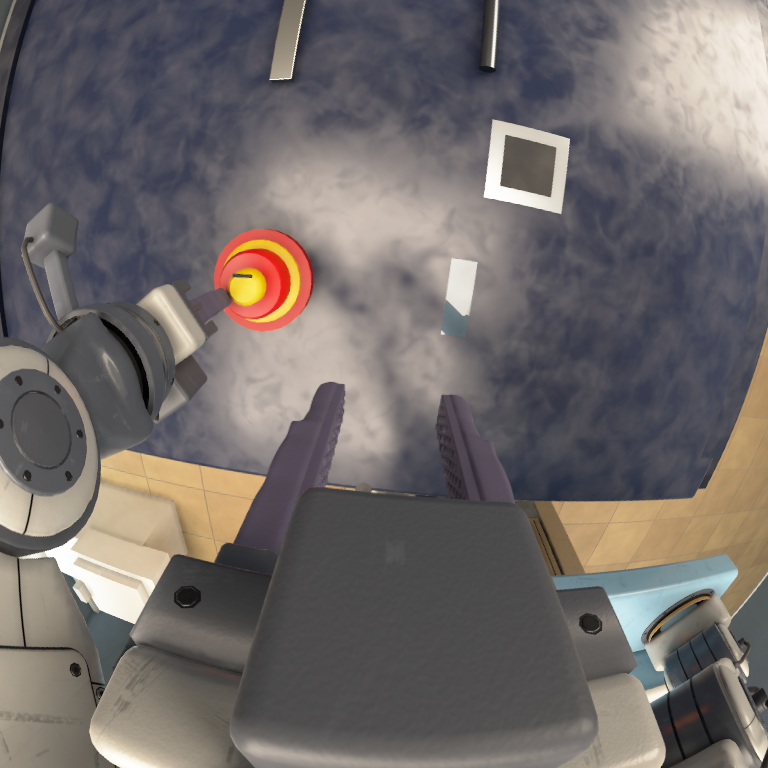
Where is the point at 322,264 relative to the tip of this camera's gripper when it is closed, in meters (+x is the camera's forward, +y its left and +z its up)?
(0.185, 0.061, 0.123)

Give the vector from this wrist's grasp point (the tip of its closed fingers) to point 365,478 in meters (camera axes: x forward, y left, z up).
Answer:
(0.276, 0.025, -0.101)

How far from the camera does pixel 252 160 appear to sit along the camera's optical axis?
1.029ft

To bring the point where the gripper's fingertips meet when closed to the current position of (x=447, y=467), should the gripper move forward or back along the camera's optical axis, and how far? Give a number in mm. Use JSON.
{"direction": "back", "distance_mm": 34}

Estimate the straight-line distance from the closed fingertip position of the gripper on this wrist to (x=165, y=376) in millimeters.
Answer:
114

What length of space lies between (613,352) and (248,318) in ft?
1.245

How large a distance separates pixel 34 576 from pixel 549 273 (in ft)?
1.363

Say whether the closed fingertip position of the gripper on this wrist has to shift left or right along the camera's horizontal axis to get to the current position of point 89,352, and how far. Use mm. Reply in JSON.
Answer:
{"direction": "left", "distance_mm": 117}

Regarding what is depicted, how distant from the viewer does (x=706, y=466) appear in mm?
435

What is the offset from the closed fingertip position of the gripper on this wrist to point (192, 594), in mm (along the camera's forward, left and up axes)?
(-118, 34, -24)

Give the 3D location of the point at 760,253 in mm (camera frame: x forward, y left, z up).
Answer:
(314, -490, 170)

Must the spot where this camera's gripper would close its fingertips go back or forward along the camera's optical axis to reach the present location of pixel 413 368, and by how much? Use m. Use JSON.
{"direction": "forward", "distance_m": 0.222}

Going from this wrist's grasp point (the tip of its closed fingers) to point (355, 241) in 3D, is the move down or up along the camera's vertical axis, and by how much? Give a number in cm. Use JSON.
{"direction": "up", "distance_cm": 14.2}

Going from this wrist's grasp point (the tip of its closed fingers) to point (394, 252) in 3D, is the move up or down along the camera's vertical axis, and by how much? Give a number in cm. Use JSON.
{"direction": "up", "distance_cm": 13.2}

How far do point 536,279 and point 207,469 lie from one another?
160.9 centimetres

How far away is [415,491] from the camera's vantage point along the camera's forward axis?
45.0 centimetres

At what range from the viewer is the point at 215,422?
422 mm

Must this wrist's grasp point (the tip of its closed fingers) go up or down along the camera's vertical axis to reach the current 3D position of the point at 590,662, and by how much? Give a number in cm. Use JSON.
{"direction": "down", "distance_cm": 3.4}

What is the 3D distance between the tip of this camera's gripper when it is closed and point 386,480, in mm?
295

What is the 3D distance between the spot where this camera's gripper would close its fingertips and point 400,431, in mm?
254
